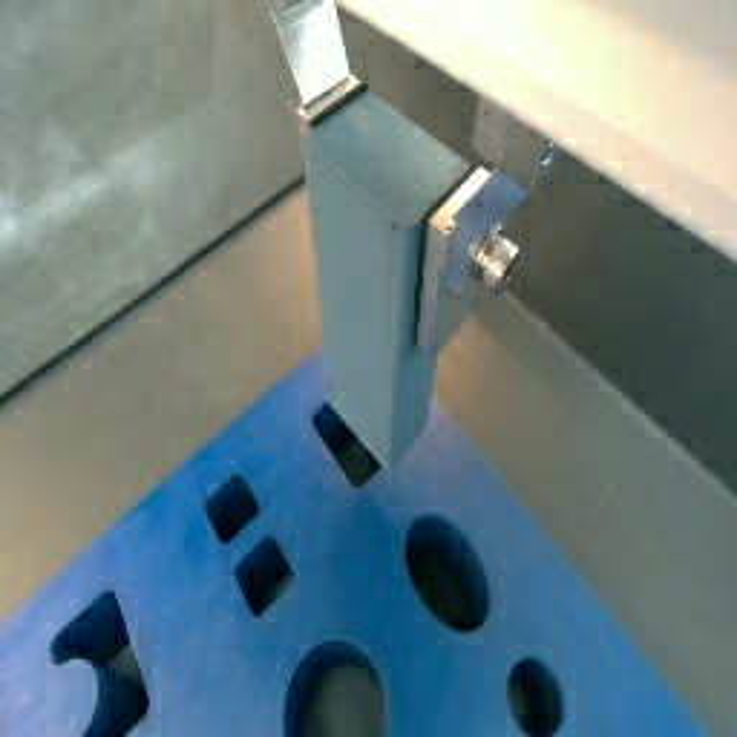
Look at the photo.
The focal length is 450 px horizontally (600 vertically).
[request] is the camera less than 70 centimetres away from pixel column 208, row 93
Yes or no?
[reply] Yes
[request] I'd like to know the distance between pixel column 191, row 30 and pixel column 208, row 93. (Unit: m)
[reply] 0.040 metres
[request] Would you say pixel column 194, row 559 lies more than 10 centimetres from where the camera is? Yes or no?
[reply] Yes
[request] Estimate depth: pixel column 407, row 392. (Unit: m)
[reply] 0.149 metres
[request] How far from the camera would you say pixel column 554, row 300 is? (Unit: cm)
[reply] 31.4 centimetres
